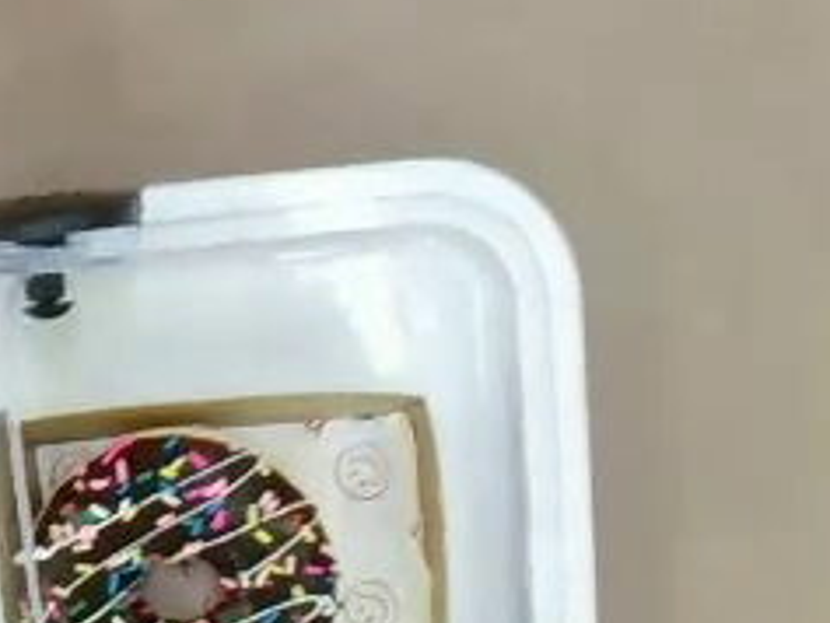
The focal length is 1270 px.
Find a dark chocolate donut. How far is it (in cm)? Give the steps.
Pixel: (183, 558)
Edges: (40, 582), (334, 582)
Apparent size = 334 - 40 = 294 px
Physical size ≈ 8.6 cm
Depth = focal length * physical size / apparent size = 1270 * 8.6 / 294 = 37.1 cm
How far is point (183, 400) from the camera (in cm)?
36.5
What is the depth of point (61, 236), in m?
0.329
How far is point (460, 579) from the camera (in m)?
0.396
